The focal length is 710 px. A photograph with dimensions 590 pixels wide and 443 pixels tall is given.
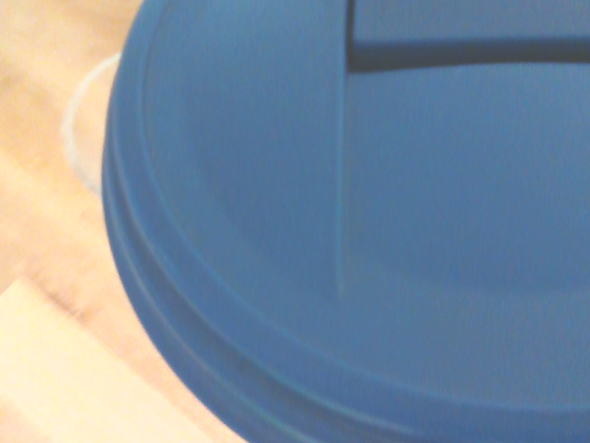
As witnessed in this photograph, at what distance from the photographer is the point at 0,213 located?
0.443 m

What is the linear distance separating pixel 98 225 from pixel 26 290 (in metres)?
0.057

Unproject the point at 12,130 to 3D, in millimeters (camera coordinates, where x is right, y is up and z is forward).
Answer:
(-179, 58, 458)

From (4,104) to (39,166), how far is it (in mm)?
49

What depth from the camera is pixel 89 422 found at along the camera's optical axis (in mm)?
409

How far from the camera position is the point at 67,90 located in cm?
46.6

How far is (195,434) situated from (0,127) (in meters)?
0.229

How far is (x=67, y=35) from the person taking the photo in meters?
0.477

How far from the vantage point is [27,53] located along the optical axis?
0.473m

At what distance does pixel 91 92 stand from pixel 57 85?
2.2 cm

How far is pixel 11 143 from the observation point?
45.6 cm

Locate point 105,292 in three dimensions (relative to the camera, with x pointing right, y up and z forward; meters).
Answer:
(-0.114, -0.043, 0.431)

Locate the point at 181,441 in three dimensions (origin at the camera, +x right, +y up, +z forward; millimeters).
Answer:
(-65, -126, 407)

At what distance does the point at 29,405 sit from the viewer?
1.347 ft

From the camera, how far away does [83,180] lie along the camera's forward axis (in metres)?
0.450

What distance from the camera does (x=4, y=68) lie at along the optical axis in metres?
0.470

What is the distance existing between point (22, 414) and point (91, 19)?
0.256 metres
